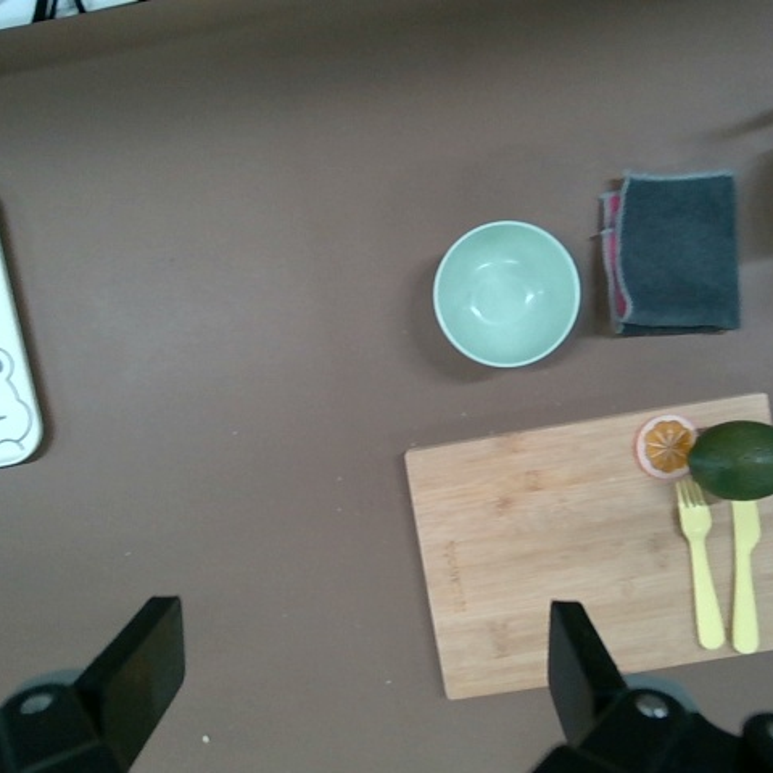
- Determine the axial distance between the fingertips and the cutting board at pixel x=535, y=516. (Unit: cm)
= 38.9
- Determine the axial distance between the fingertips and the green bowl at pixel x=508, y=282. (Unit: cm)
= 40.4
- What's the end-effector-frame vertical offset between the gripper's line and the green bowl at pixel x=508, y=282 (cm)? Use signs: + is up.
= 10.8
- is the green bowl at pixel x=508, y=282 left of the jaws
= no
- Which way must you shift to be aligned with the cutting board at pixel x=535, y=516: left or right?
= right
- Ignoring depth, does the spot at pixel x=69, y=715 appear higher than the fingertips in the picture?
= no
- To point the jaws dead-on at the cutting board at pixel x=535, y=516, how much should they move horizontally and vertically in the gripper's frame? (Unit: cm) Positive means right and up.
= [12.5, -10.1]
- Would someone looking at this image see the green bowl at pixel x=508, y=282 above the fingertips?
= yes
